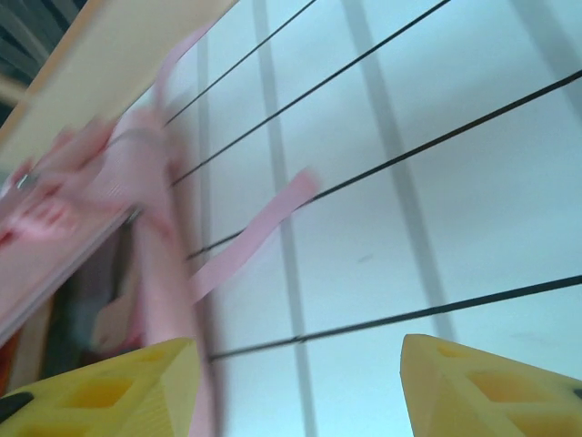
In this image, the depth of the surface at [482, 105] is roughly 21.3 centimetres.
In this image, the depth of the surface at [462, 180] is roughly 21.0 centimetres.
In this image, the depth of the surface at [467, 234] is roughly 20.1 centimetres.
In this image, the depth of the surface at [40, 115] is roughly 61.3 centimetres.
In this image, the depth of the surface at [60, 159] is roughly 31.9 centimetres.
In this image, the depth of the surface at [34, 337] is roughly 29.9 centimetres.
